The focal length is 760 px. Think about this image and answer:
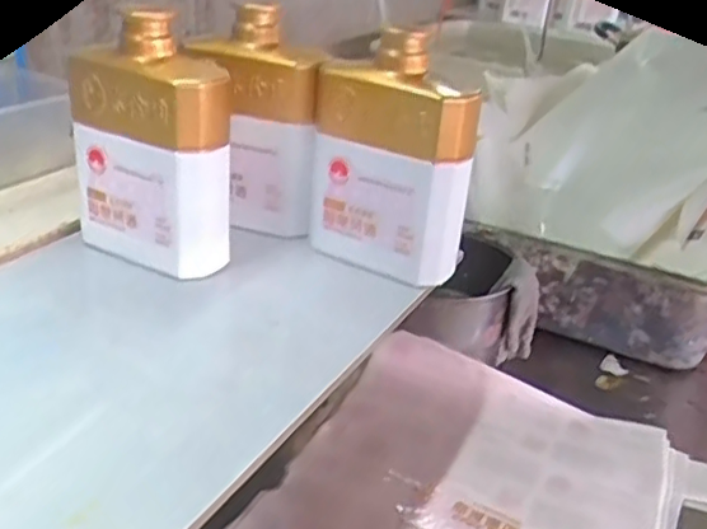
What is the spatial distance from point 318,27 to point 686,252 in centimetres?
82.4

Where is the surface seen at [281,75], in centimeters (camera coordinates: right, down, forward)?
(-5.1, -13.3, 53.5)

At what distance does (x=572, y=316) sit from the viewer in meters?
0.696

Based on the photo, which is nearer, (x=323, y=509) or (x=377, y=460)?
(x=323, y=509)

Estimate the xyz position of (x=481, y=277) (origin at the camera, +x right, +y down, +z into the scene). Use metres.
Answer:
(0.120, 0.013, 0.711)

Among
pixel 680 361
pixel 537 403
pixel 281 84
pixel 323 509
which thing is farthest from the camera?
pixel 680 361

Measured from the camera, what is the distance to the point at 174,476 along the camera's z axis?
1.907 ft

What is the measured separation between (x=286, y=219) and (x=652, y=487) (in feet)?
1.070

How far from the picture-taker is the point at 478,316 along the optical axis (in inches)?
24.46

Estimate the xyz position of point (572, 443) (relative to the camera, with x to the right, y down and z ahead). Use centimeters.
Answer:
(16.5, 13.4, 57.1)

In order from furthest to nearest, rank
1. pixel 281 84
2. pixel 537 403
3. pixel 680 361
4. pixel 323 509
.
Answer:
pixel 680 361 → pixel 537 403 → pixel 281 84 → pixel 323 509

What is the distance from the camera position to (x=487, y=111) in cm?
95.5

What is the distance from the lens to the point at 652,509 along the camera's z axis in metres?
0.521

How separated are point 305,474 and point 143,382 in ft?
0.491

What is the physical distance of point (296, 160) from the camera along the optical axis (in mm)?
553

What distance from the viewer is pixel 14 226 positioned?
0.538 m

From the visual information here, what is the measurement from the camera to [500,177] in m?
0.882

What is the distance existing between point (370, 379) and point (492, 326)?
0.112 meters

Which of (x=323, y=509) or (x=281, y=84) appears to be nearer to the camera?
(x=323, y=509)

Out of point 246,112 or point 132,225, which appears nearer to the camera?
point 132,225

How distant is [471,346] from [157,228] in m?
0.279

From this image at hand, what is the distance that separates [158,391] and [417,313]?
209mm

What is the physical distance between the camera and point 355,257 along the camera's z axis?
54.8cm
